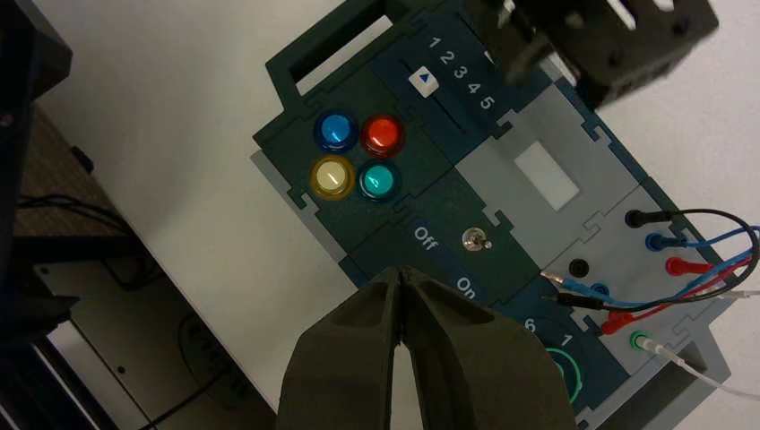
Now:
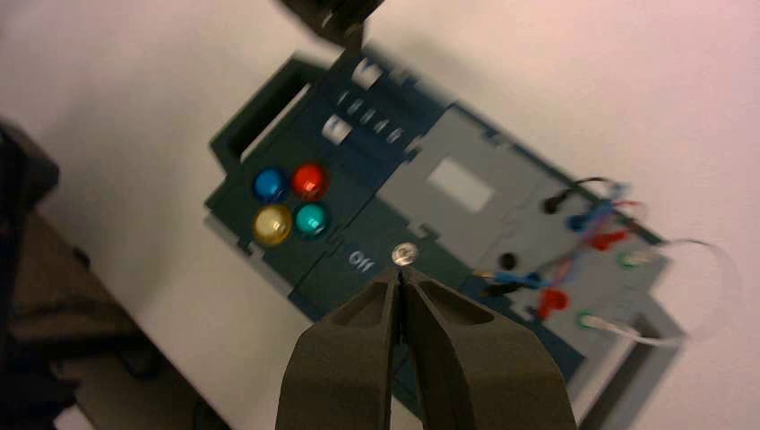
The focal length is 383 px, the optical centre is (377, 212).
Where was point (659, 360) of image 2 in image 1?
[698, 391]
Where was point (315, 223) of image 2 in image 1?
[381, 186]
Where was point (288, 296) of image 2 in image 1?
[340, 261]
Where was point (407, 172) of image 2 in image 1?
[492, 149]
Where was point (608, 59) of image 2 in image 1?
[709, 57]
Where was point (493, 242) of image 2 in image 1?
[569, 245]
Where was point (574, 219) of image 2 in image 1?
[655, 238]
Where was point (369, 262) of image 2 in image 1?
[433, 242]
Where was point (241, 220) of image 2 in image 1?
[296, 166]
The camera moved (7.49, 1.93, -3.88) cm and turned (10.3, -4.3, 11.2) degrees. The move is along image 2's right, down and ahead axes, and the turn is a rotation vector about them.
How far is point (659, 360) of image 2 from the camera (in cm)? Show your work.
Same point in image 1: (698, 391)
Lens distortion: small
Corrected for the turn = (698, 391) rotated by (-10.3, 4.3, -11.2) degrees = (828, 417)
Disparity in x = 828 - 659 = 169 px
Pixels from centre = 828 - 377 = 451 px
Depth = (focal length * move right - pixels from centre * move ahead) / disparity = (383 * 7.49 - 451 * (-3.88)) / 169 = (2868.67 - (-1749.88)) / 169 = 4618.55 / 169 = 27.3 cm
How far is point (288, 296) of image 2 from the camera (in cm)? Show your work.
Same point in image 1: (340, 261)
Lens distortion: small
Corrected for the turn = (340, 261) rotated by (-10.3, 4.3, -11.2) degrees = (385, 336)
Disparity in x = 385 - 288 = 97 px
Pixels from centre = 385 - 377 = 8 px
Depth = (focal length * move right - pixels from centre * move ahead) / disparity = (383 * 7.49 - 8 * (-3.88)) / 97 = (2868.67 - (-31.04)) / 97 = 2899.71 / 97 = 29.9 cm
